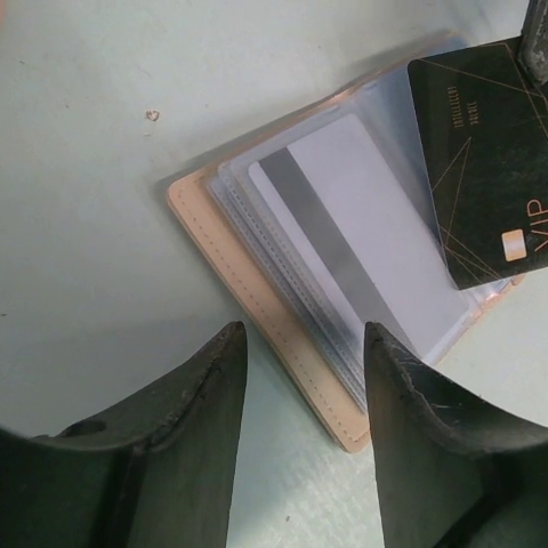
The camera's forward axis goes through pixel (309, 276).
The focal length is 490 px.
from the fingertips to the black VIP card, what's the x, y, z offset in millimeters? axes are x right, y up, z backward.
(66, 78, -29)
